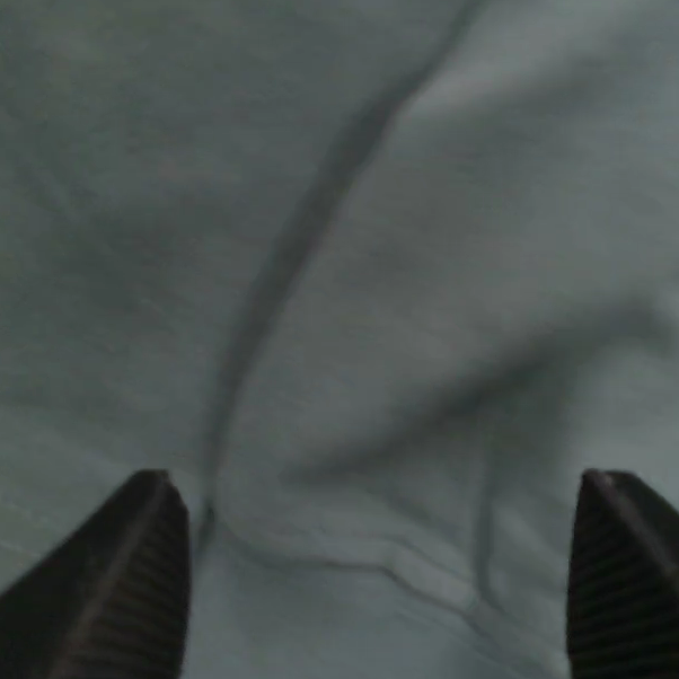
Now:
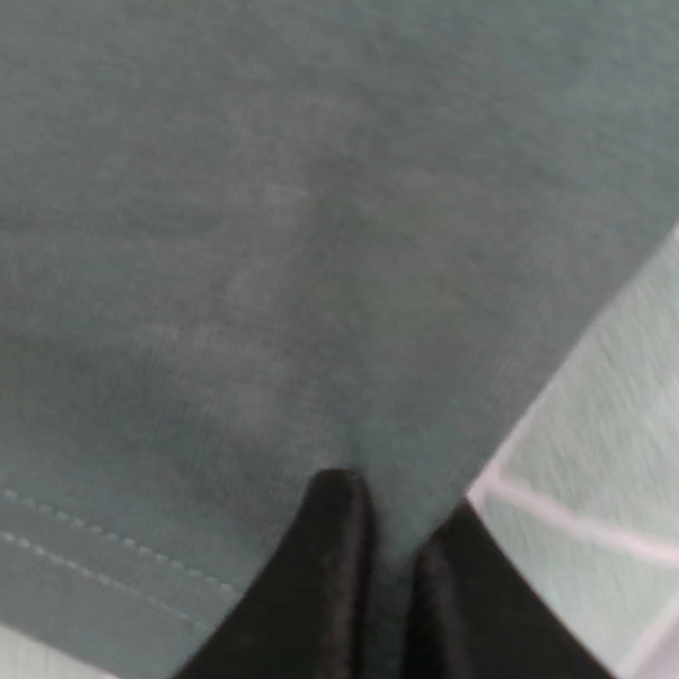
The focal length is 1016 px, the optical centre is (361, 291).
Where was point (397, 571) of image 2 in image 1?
on the gripper
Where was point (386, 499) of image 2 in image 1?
on the gripper
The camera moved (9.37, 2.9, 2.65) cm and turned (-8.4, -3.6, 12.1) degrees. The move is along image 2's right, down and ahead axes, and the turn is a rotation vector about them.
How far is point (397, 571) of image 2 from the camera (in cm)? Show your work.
Same point in image 1: it moves with the camera, so can't triangulate
Depth ~ 9.9 cm
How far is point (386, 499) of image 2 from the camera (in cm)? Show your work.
Same point in image 1: it moves with the camera, so can't triangulate
Depth ~ 10.8 cm
